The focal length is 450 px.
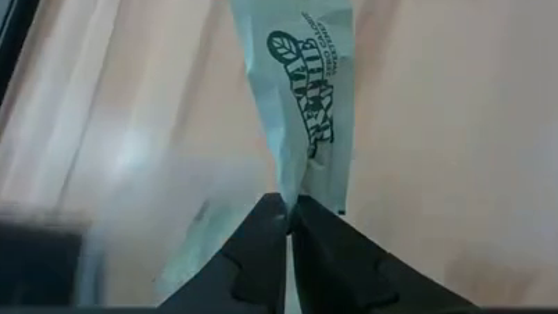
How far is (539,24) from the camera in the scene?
20.2 cm

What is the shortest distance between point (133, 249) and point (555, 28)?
0.835ft

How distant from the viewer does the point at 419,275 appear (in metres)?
0.070

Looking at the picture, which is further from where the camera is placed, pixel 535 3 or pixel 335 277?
pixel 535 3

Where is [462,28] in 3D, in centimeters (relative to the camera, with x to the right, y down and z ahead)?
(8.8, -6.2, 21.8)

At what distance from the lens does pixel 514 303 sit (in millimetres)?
183

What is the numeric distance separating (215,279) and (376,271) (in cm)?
2.4

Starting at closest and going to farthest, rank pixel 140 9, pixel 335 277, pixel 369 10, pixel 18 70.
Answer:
1. pixel 335 277
2. pixel 369 10
3. pixel 140 9
4. pixel 18 70

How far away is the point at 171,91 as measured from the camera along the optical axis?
0.302 metres

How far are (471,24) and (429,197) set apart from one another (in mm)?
85

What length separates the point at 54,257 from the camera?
0.260m

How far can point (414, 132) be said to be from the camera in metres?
0.217

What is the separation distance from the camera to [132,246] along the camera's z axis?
0.283 metres

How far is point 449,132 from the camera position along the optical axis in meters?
0.210

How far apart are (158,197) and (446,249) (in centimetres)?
17.1

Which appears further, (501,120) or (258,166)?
(258,166)

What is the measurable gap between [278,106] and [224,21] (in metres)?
0.209

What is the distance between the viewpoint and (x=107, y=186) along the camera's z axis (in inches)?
12.16

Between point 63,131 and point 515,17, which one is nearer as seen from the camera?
point 515,17

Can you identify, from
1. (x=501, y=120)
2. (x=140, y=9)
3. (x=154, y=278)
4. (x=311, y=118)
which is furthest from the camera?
(x=140, y=9)

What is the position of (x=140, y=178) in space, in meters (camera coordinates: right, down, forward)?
(-0.093, 0.014, 0.296)

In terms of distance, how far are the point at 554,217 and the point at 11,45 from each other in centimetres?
44.7

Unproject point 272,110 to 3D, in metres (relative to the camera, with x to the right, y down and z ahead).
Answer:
(-0.002, -0.011, 0.104)
